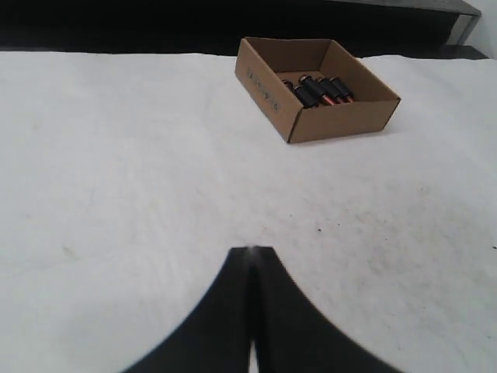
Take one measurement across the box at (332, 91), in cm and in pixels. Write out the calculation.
True size ~ 18.1 cm
Opposite edges: (246, 89), (395, 93)
Apparent size = sqrt((395 - 246)**2 + (93 - 89)**2) = 149 px
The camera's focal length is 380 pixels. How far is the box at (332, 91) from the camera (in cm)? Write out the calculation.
Depth = focal length * true size / apparent size = 380 * 18.1 / 149 = 46.2 cm
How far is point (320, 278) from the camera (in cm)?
29.9
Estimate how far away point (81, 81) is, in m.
0.410
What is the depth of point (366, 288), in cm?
30.3
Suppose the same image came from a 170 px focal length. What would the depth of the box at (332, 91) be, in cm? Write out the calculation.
Depth = focal length * true size / apparent size = 170 * 18.1 / 149 = 20.7 cm
